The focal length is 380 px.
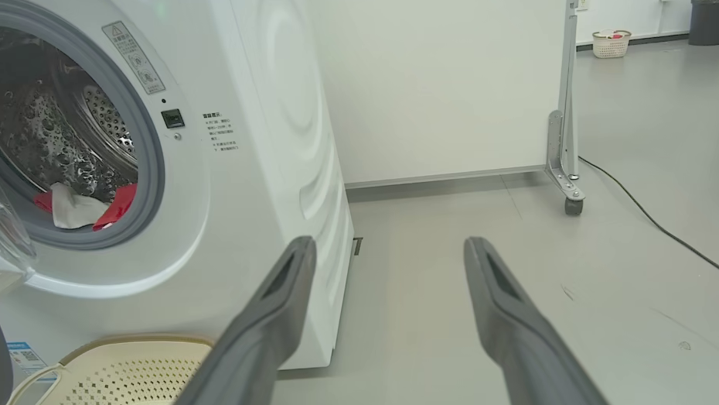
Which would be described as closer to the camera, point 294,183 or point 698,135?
point 294,183

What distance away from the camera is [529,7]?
0.911m

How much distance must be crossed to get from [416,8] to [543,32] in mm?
310

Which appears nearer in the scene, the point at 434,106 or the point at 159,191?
the point at 159,191

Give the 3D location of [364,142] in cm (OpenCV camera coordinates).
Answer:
(1.3, -16.5, 108.1)

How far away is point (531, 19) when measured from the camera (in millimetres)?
921

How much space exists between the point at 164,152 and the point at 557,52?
2.990ft

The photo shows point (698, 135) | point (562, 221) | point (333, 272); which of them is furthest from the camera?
point (698, 135)

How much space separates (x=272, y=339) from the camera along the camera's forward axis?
81 mm

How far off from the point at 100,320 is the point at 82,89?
374 millimetres

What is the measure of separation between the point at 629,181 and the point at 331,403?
1049mm

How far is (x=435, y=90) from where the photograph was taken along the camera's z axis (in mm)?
1007

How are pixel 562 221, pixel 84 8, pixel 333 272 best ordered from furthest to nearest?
pixel 562 221 > pixel 333 272 > pixel 84 8

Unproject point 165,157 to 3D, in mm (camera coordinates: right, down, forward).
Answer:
(-248, -57, 501)

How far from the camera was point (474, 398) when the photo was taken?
0.556 metres

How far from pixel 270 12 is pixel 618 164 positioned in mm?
1152

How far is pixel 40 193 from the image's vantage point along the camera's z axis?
0.619 metres

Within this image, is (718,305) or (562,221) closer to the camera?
(718,305)

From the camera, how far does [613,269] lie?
29.98 inches

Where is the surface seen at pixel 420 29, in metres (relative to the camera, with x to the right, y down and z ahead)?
(0.148, -0.415, 0.952)

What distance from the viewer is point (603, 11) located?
9.764 feet

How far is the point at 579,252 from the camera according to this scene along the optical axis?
833 millimetres

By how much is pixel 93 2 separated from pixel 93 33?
33mm
